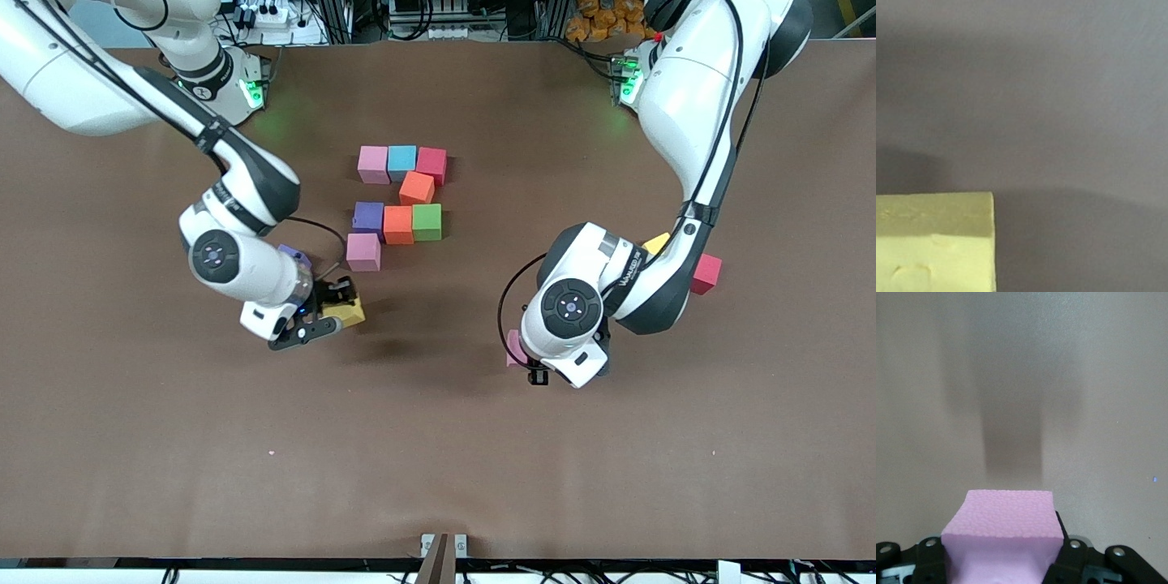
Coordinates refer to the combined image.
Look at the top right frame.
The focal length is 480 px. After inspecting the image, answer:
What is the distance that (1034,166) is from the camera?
23.7 centimetres

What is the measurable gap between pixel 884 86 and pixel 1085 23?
101 millimetres

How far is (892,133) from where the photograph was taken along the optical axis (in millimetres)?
237

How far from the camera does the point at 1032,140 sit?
234 millimetres

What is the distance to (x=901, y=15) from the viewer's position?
0.23 metres

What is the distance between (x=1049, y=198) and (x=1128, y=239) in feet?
0.14

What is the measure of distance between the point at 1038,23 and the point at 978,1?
0.03m

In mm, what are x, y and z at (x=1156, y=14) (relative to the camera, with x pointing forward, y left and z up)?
(219, -57, 57)

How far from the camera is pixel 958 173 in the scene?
0.24 meters

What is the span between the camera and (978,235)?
125 mm

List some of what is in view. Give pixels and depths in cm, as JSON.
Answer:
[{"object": "yellow block", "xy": [892, 277], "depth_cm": 12.2}]

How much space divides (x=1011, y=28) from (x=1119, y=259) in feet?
0.40

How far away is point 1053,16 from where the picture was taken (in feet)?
0.73

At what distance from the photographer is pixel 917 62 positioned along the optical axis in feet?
0.75

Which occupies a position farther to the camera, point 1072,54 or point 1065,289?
point 1065,289

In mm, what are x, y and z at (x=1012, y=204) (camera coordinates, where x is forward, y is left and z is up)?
(242, 5, -29)

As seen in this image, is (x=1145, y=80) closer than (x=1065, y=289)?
Yes
